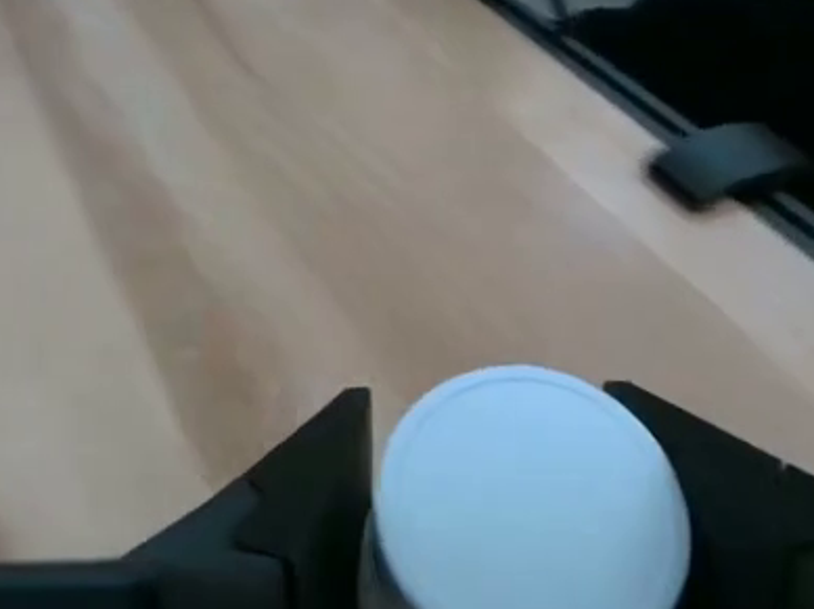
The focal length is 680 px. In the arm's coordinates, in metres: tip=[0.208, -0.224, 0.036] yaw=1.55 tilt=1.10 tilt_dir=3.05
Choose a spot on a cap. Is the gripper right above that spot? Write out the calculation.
Cap: pixel (532, 513)
Spot straight below the gripper: (430, 546)
Offset right in the image ≈ -0.001 m
Offset up in the image ≈ -0.029 m (measured parallel to the ground, though from here the point appears above the landing spot)
Image right, in the arm's axes = (cos(yaw), sin(yaw)) = (cos(1.55), sin(1.55)) = (0.021, 1.000)
Image up, in the arm's axes = (-sin(yaw), cos(yaw)) = (-1.000, 0.021)
Move = offset right * image right + offset up * image up = -0.001 * (0.021, 1.000) + (-0.029) * (-1.000, 0.021) = (0.029, -0.002) m
Goal = tip + move = (0.208, -0.224) + (0.029, -0.002) = (0.237, -0.226) m
Distance to move = sqrt(0.029^2 + (-0.002)^2) = 0.029 m
Lined up (within 0.02 m)? 0.029 >= 0.02, so no
